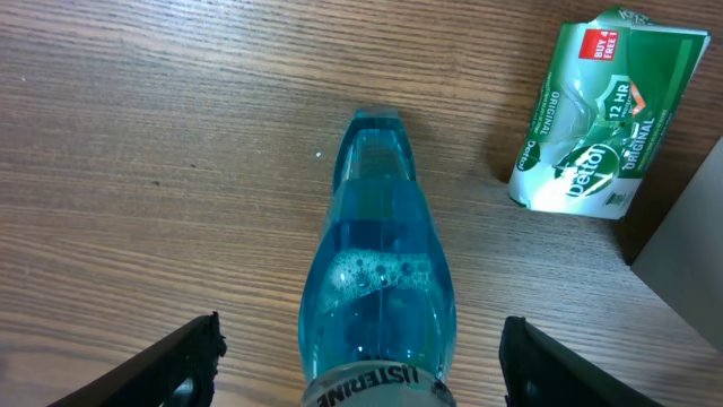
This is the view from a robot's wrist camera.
Prompt: If this image were rotated 180 degrees, on which side of the packet seen at (626, 60) would the blue bottle seen at (377, 315) be, left or right?
Response: right

Prompt: If the packet seen at (626, 60) were exchanged with the blue bottle seen at (377, 315), would the packet seen at (626, 60) have to travel rightward in the camera's view?
Response: no

Prompt: If a banner gradually covered the image from the top down, which of the packet seen at (626, 60) or the blue bottle seen at (377, 315) would be hidden first?
Response: the packet

Prompt: After a quarter turn clockwise of the image, which of the blue bottle seen at (377, 315) or the packet seen at (626, 60) lies closer to the right edge?
Response: the packet

